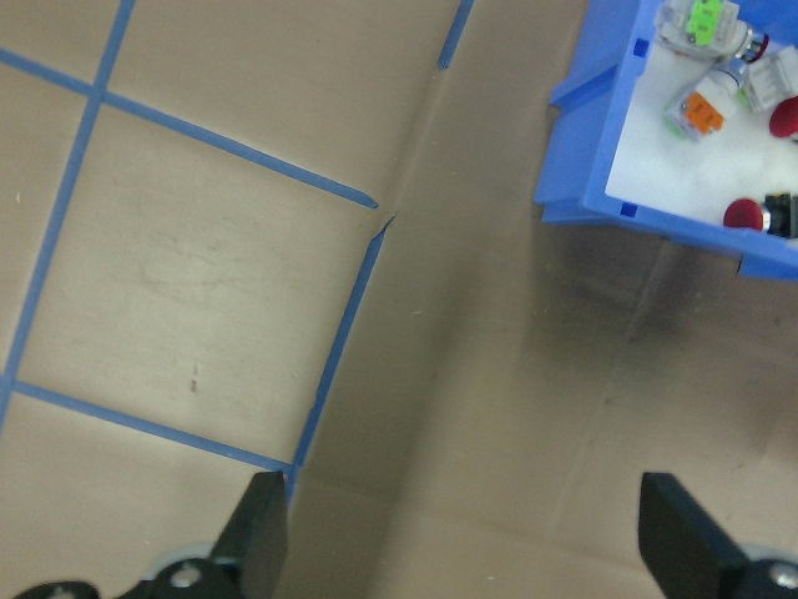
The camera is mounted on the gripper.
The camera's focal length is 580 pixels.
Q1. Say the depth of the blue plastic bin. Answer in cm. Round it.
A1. 39 centimetres or so.

